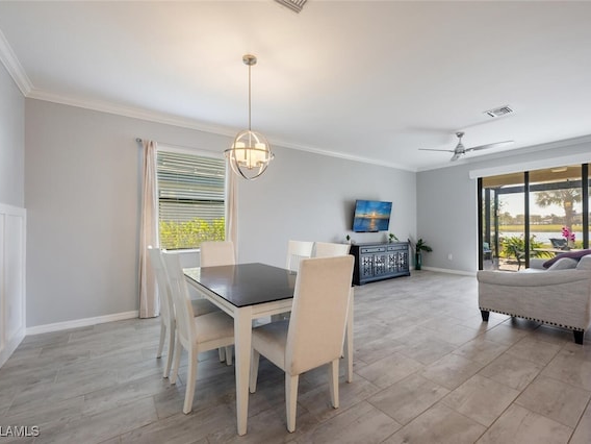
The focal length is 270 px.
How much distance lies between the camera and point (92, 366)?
2371 millimetres

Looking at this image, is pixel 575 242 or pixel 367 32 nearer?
pixel 367 32

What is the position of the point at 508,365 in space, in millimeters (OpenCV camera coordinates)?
(1813, 1218, 2290)

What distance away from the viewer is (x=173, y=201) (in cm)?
393

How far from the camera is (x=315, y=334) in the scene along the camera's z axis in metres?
1.64

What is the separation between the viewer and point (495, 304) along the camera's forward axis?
324cm

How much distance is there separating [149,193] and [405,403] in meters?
3.53

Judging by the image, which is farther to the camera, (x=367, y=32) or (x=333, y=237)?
(x=333, y=237)

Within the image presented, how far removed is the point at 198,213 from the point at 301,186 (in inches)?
75.5

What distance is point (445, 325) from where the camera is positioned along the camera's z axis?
126 inches

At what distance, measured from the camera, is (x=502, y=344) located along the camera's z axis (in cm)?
268

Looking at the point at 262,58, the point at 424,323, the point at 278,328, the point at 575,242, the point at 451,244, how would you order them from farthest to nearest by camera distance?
1. the point at 451,244
2. the point at 575,242
3. the point at 424,323
4. the point at 262,58
5. the point at 278,328

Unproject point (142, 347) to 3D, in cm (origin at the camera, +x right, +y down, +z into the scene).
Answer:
(-151, 123, 272)

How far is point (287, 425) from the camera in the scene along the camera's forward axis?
1.61 m

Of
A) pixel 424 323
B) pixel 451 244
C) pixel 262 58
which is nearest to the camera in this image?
pixel 262 58

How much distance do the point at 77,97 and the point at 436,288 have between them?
6.06m

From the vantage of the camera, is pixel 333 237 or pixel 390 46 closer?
pixel 390 46

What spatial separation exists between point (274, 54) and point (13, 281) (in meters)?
3.26

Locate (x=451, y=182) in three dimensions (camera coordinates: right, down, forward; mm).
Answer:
(3743, -937, 6493)

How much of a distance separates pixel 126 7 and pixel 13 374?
2.93 meters

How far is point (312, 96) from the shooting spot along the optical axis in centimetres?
318

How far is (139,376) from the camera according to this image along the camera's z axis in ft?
7.23

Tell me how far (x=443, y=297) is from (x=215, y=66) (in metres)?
4.51
